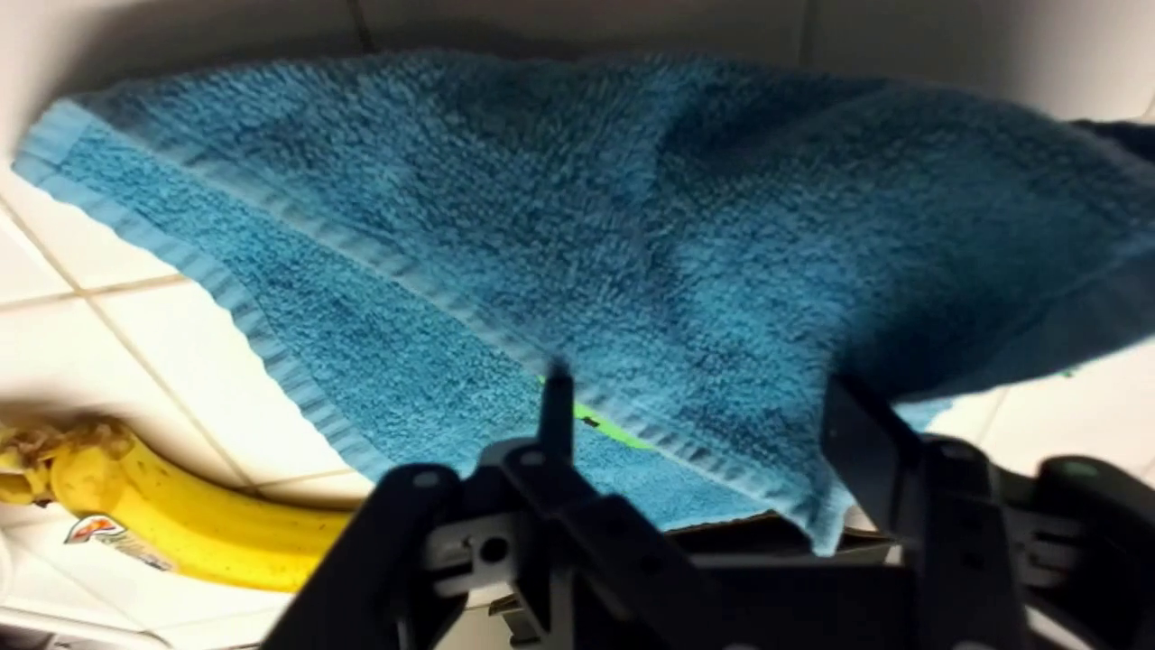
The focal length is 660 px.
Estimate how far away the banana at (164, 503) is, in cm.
25.3
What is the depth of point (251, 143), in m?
0.148
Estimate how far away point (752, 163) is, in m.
0.144
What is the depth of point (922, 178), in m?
0.132
